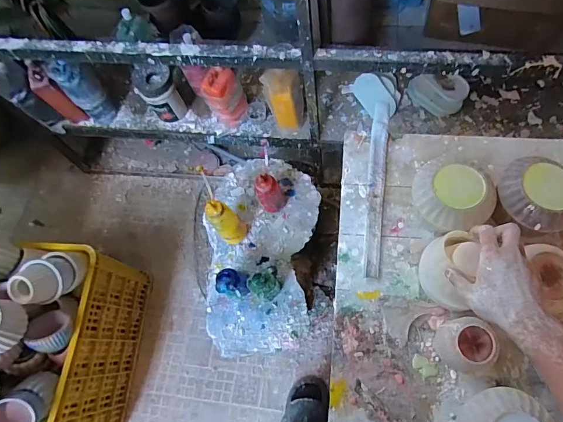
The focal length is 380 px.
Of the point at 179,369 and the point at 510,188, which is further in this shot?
the point at 179,369

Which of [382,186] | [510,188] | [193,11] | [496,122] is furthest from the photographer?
[193,11]

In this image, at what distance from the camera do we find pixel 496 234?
0.475 m

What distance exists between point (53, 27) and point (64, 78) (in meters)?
0.207

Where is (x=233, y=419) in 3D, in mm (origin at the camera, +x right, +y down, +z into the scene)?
(-150, 679, 1245)

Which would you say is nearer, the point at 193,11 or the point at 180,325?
the point at 180,325

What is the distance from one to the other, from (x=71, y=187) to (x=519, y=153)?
1671mm

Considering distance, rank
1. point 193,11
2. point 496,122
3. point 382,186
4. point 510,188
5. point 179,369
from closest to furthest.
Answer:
point 510,188, point 382,186, point 496,122, point 179,369, point 193,11

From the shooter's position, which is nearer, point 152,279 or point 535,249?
point 535,249

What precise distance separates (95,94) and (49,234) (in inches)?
27.25

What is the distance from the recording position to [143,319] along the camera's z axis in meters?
1.401

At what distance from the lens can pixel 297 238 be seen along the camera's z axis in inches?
41.94

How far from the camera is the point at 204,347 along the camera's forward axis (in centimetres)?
134.6

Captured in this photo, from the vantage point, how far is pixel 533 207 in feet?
1.749

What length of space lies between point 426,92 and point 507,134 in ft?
0.956

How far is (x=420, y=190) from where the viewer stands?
57.9cm

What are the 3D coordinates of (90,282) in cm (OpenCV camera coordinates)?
(-51.9, 19.7, 110.0)

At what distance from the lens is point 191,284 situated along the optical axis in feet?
4.697

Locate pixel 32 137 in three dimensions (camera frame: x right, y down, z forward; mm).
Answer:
(-1041, -310, 1713)

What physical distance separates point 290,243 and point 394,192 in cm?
44.6

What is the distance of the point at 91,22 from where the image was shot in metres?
1.982

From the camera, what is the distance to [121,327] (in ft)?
4.209

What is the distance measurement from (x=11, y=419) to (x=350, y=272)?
91.1cm
